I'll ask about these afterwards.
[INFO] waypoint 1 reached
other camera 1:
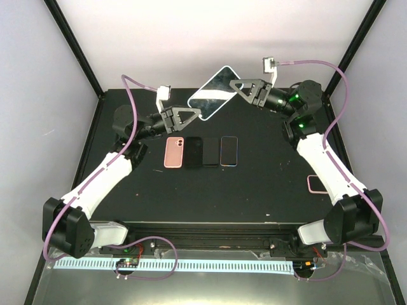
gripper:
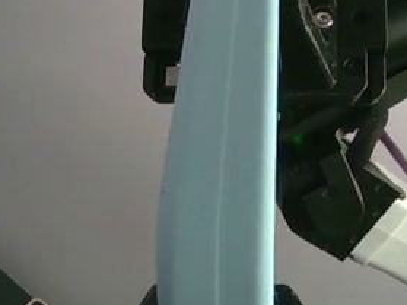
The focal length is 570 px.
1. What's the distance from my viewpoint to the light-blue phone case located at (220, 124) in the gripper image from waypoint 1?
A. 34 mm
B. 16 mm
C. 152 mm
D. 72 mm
D. 72 mm
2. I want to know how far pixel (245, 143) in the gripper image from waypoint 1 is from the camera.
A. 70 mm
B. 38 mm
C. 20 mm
A. 70 mm
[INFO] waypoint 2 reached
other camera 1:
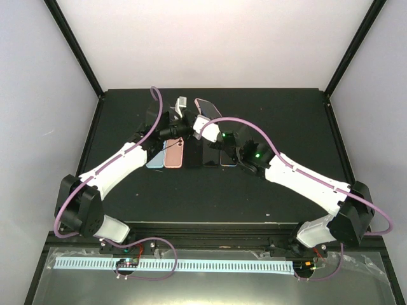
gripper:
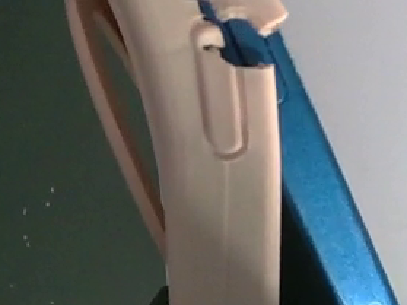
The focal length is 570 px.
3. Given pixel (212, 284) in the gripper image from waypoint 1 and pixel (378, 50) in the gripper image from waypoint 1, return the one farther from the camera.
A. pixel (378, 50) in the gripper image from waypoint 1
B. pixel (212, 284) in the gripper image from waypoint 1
A. pixel (378, 50) in the gripper image from waypoint 1
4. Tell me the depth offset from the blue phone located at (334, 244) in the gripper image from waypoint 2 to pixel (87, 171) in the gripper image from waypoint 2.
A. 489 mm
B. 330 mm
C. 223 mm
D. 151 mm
A. 489 mm
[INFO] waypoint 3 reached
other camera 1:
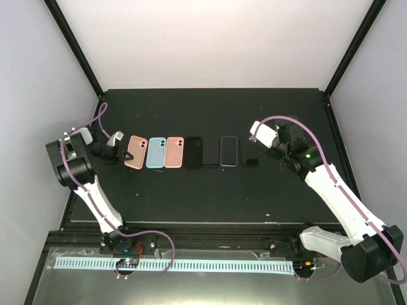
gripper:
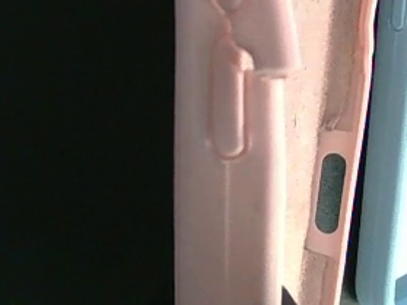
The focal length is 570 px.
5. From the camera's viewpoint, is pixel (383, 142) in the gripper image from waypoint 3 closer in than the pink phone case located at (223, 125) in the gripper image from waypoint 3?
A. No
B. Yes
A. No
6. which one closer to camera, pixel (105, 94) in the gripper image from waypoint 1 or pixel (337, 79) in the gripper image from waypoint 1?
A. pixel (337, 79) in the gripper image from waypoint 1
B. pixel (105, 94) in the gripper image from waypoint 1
A. pixel (337, 79) in the gripper image from waypoint 1
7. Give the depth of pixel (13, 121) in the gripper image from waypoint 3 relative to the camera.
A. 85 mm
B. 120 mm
A. 85 mm
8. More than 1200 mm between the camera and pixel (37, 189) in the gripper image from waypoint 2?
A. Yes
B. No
B. No
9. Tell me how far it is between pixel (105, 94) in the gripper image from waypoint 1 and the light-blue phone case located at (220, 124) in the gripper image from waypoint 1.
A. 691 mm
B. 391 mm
A. 691 mm
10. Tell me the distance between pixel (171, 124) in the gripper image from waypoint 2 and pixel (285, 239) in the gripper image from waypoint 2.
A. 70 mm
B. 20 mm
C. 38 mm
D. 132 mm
B. 20 mm
